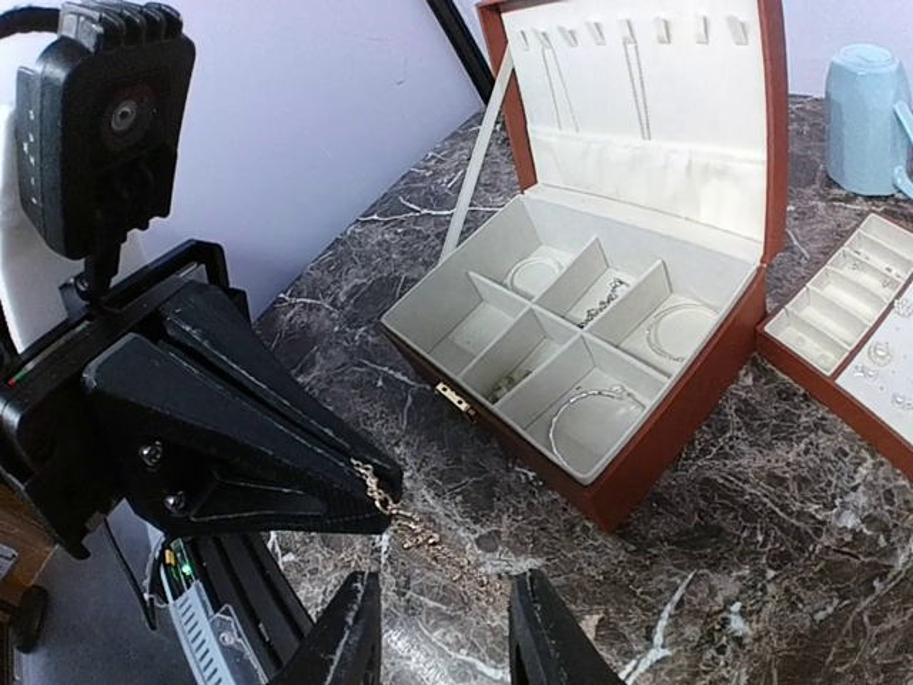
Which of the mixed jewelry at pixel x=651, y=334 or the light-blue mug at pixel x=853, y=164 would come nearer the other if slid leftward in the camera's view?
the light-blue mug

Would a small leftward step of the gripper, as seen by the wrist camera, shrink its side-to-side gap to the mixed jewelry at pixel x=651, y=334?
no

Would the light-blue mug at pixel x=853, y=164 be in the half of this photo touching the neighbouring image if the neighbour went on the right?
yes

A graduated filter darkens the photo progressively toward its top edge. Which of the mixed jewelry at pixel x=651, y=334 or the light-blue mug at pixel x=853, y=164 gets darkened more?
the light-blue mug

